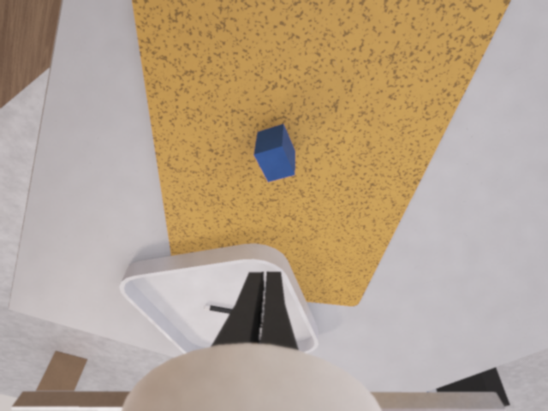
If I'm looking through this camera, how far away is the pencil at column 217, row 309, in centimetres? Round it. about 63cm
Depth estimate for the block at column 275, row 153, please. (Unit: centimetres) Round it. about 35cm
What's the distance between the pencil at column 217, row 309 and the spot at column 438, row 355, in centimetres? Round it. about 45cm
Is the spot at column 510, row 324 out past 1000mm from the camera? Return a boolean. false
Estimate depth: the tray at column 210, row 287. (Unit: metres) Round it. about 0.59m
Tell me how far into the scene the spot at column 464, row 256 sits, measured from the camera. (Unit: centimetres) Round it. about 51cm
